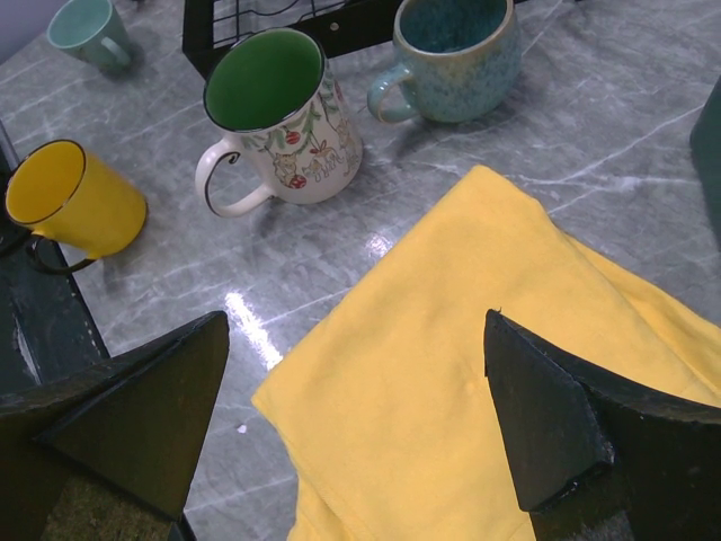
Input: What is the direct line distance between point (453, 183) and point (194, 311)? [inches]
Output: It's about 10.2 inches.
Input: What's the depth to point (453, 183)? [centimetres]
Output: The depth is 38.5 centimetres.
